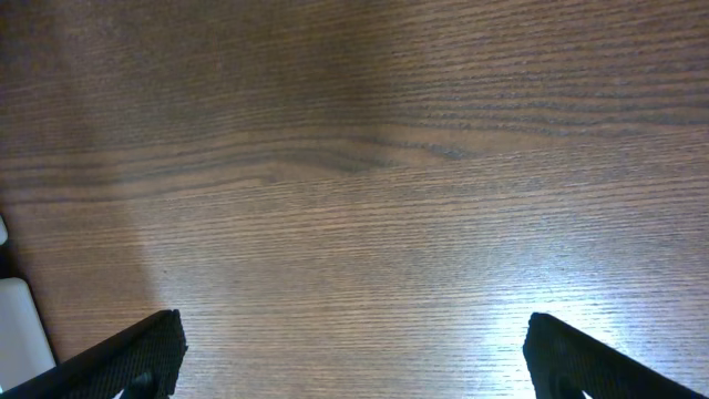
In this image, the depth of point (72, 69) is roughly twenty centimetres.
Looking through the camera, point (315, 45) is about eighteen centimetres away.
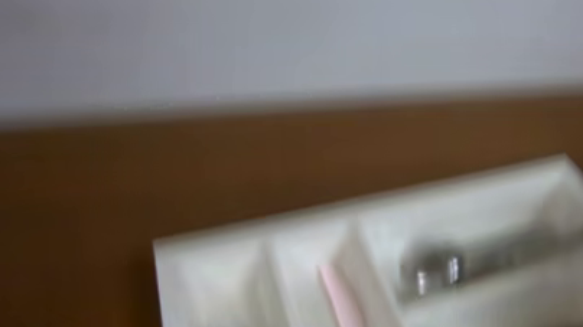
In this image, the depth of point (49, 228) is roughly forty-nine centimetres.
Looking through the camera, point (230, 0) is about fifty-six centimetres away.
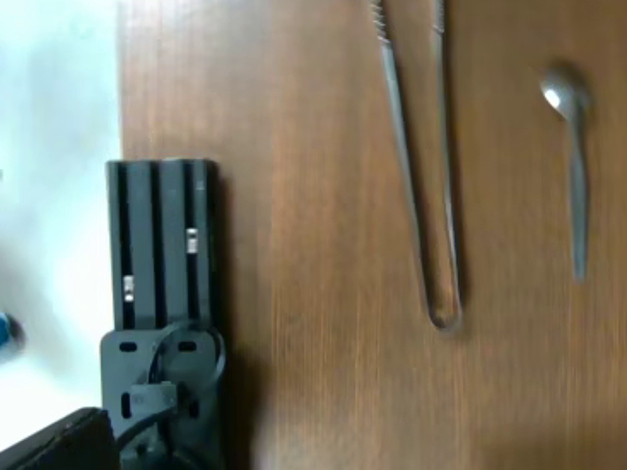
In this image, the depth of point (142, 93) is roughly thirty-seven centimetres.
Looking through the camera, point (205, 453) is about thirty-three centimetres away.
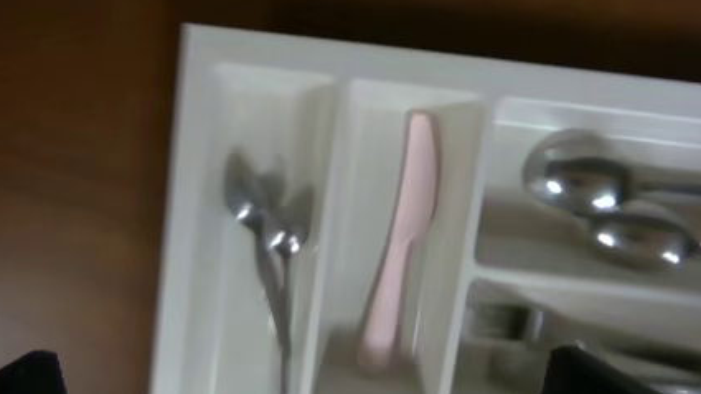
In this image, the depth of point (381, 79) is roughly thirty centimetres.
Looking through the camera, point (228, 244) is about thirty-six centimetres away.
